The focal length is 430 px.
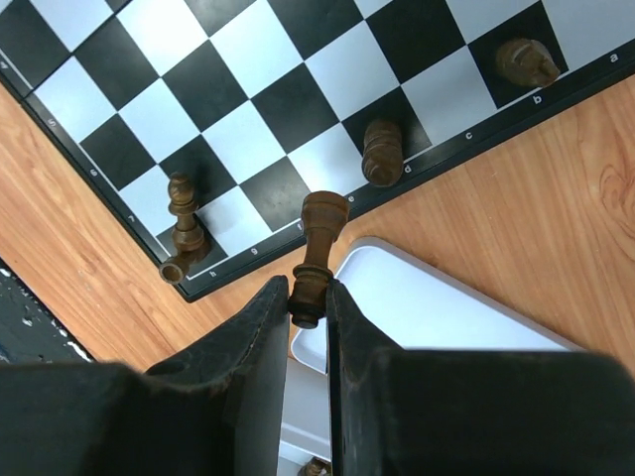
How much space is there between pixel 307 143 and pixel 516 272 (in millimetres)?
139

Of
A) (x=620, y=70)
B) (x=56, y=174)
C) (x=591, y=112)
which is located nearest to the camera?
(x=620, y=70)

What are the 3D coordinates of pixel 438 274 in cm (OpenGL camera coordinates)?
(6.8, -2.0, -24.0)

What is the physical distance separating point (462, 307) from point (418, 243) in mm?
50

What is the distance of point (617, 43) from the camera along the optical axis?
0.555 ft

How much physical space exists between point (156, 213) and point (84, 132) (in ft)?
0.180

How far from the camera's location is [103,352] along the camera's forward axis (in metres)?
0.321

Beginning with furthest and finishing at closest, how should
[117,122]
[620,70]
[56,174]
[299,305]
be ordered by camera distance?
1. [56,174]
2. [117,122]
3. [620,70]
4. [299,305]

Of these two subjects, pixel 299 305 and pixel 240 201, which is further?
pixel 240 201

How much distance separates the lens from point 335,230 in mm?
152

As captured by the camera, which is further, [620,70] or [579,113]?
[579,113]

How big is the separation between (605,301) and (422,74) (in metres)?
0.170

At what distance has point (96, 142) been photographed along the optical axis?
225 mm

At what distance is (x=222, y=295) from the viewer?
27.9 centimetres

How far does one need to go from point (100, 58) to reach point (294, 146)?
102 millimetres

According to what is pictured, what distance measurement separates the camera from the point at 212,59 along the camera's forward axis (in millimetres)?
197

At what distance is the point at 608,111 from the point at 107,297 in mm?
315

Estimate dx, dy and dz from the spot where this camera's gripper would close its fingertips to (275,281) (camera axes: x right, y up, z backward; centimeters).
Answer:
(-1.0, 0.3, 1.2)

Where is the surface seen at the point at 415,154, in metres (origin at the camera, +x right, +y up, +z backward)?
(0.047, 0.040, -0.202)

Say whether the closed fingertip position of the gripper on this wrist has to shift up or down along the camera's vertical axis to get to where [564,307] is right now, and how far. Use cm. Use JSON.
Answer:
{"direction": "down", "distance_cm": 2.4}

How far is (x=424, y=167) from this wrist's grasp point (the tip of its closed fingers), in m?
0.093

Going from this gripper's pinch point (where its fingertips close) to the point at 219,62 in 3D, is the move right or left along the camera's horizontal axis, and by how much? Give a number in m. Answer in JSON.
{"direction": "left", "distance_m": 0.042}

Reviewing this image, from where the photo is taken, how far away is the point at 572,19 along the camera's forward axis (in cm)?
16.8

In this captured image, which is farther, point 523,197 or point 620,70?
point 523,197

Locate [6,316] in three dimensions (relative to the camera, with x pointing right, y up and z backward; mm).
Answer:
(-233, -59, -320)

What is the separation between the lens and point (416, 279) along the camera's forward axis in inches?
9.78

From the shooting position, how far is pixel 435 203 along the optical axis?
229 mm
